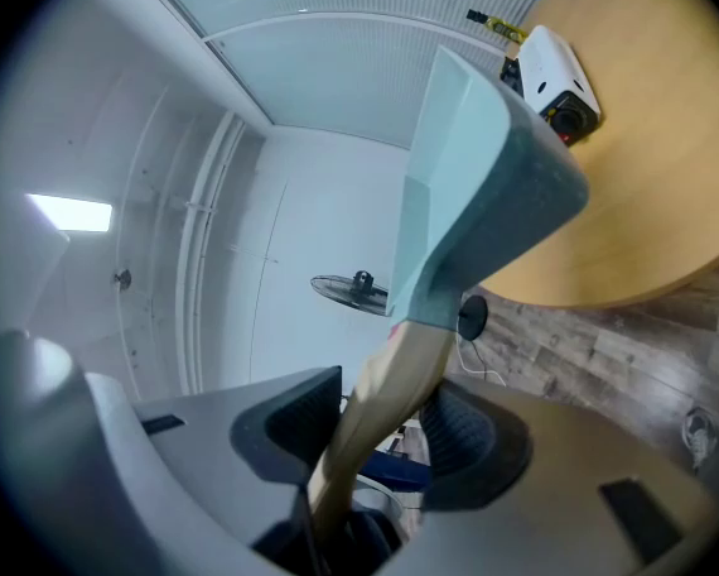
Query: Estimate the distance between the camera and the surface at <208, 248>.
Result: The surface at <208, 248> appears at a camera distance of 6.0 feet.
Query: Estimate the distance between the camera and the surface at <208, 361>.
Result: The surface at <208, 361> appears at a camera distance of 8.0 feet.
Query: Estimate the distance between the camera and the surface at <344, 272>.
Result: The surface at <344, 272> appears at a camera distance of 6.0 feet.
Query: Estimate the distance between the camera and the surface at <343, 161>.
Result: The surface at <343, 161> appears at a camera distance of 5.2 feet.
